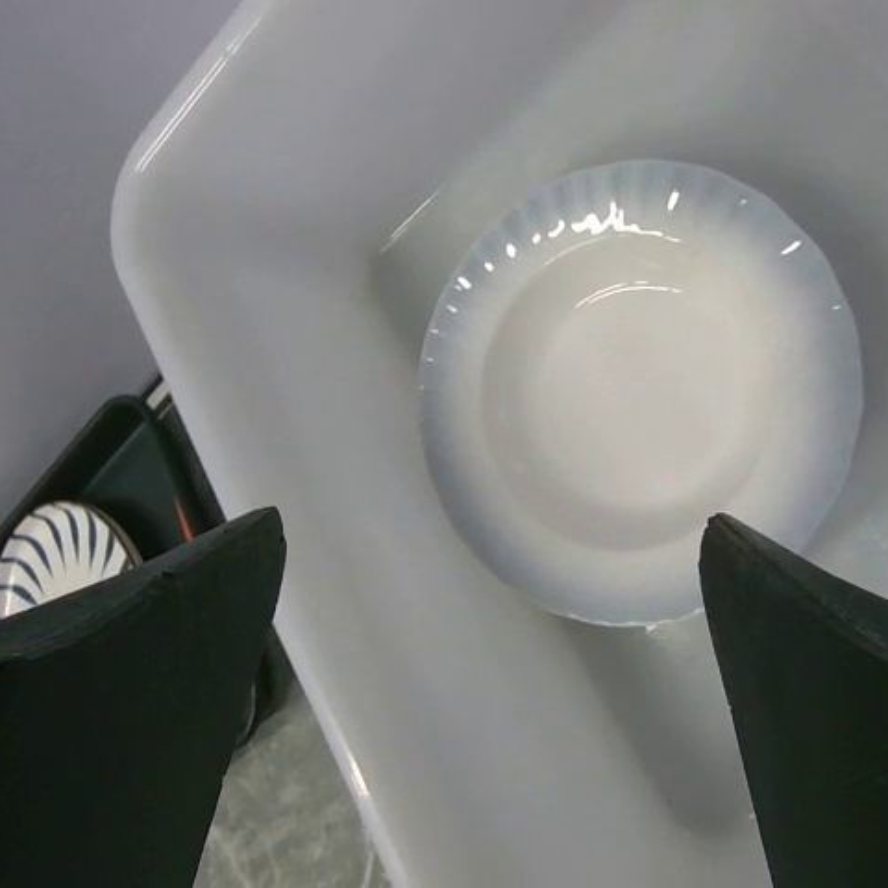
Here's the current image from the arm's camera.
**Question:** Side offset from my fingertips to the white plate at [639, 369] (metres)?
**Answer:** Right: 0.060 m

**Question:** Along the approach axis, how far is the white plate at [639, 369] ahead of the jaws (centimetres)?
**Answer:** 14.9 cm

